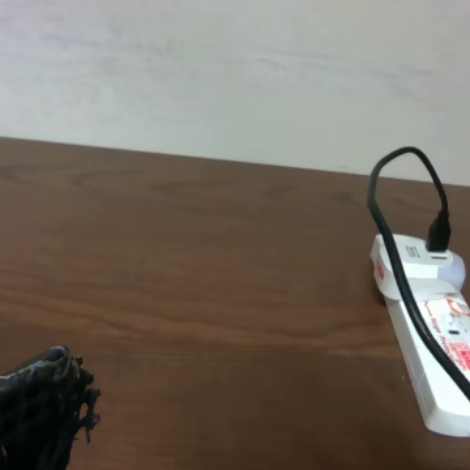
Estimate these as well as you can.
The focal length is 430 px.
[request] the black plug near (440, 227) less than 60 cm from the end effector fingertips
True or false?
[reply] true
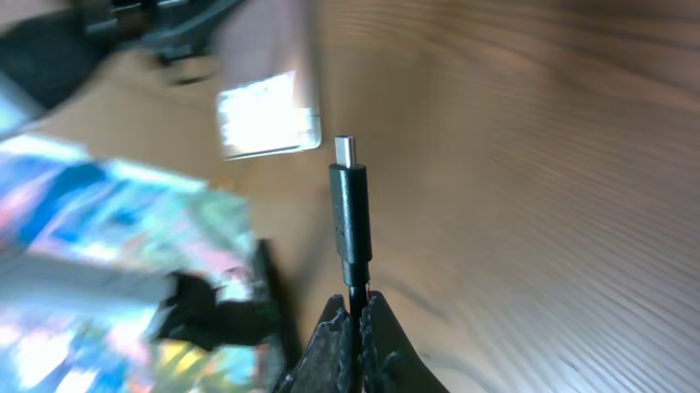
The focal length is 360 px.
[request] the phone near (268, 110) less than 5.5 cm from the end effector fingertips
True or false?
[reply] false
